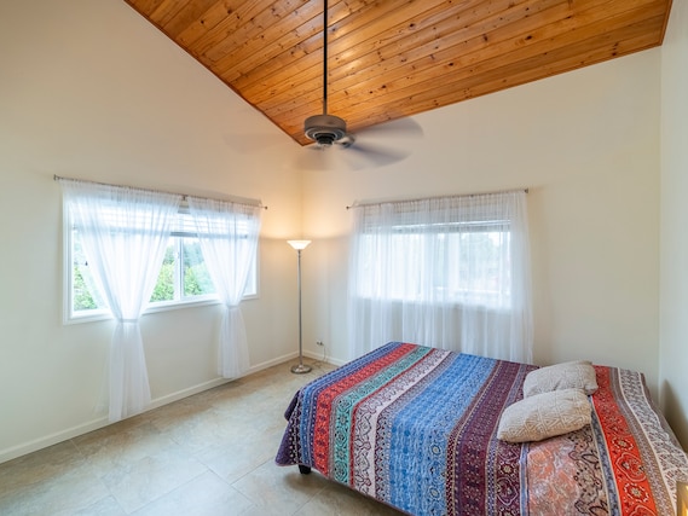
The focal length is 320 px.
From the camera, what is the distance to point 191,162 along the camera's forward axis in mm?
3474

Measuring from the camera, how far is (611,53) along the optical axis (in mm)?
2528

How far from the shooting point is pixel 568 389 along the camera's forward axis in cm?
183

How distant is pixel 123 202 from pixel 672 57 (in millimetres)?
4309

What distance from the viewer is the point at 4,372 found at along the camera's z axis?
2.40m

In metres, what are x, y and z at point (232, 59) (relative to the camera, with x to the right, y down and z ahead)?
(-1.19, -2.12, 3.42)

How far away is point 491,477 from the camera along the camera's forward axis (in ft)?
4.91

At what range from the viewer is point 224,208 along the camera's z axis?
3685 mm

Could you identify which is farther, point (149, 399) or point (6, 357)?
point (149, 399)

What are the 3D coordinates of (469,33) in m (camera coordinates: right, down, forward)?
(1.00, -1.79, 2.55)

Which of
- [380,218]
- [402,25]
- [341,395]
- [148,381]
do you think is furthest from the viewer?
[380,218]

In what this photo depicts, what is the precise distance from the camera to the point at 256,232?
13.2 feet

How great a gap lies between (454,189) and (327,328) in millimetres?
2503

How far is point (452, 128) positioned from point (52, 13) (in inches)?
144

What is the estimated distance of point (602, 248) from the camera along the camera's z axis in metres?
2.63

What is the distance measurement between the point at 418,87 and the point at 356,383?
2836 millimetres

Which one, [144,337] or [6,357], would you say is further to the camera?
[144,337]

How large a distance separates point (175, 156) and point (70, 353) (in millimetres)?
2056

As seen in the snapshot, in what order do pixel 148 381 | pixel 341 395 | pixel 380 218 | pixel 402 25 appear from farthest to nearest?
pixel 380 218
pixel 148 381
pixel 402 25
pixel 341 395

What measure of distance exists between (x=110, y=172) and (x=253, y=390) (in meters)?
2.62

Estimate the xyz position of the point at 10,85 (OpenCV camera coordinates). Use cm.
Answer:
(-252, -130, 241)

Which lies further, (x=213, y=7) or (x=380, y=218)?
(x=380, y=218)

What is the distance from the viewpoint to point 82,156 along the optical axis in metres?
2.75
